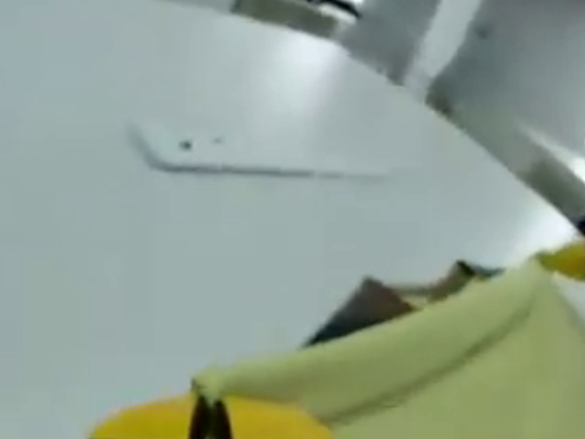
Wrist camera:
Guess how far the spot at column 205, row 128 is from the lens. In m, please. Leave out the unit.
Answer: 0.330
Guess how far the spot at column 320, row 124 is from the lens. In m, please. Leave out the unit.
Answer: 0.463
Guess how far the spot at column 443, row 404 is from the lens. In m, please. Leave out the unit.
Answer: 0.174
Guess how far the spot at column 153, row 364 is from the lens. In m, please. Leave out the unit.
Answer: 0.150
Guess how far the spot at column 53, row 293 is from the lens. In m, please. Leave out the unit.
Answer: 0.151
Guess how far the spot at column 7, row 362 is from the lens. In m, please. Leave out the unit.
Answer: 0.119
